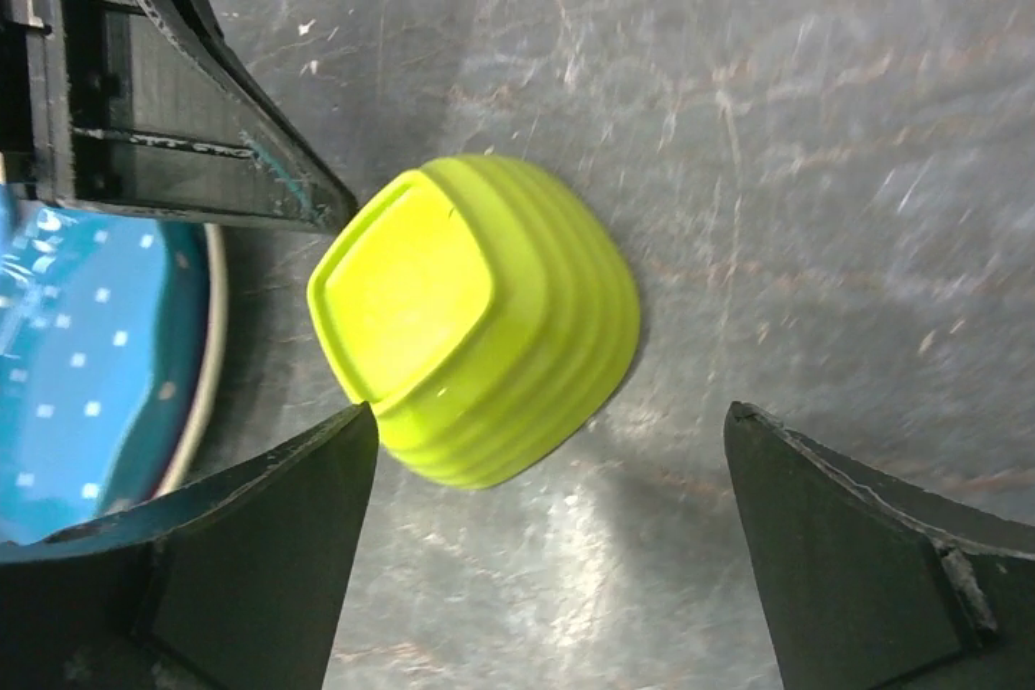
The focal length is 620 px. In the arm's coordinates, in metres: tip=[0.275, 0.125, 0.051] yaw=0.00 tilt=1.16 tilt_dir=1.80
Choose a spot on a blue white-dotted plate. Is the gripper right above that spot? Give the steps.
Blue white-dotted plate: pixel (86, 298)
Going straight down, the gripper lands at: (619, 430)
Offset right in the image ≈ -0.269 m
Offset up in the image ≈ 0.073 m
Image right, in the arm's axes = (cos(yaw), sin(yaw)) = (cos(0.00), sin(0.00)) = (1.000, 0.000)
Image up, in the arm's axes = (-sin(yaw), cos(yaw)) = (0.000, 1.000)
Move = offset right · image right + offset up · image up = -0.269 · (1.000, 0.000) + 0.073 · (0.000, 1.000) = (-0.269, 0.073) m
New position = tip + move = (0.275, 0.125) + (-0.269, 0.073) = (0.006, 0.198) m
Length of the move = √((-0.269)² + 0.073²) = 0.279 m
Lined up (within 0.02 m)? 0.279 ≥ 0.02, so no
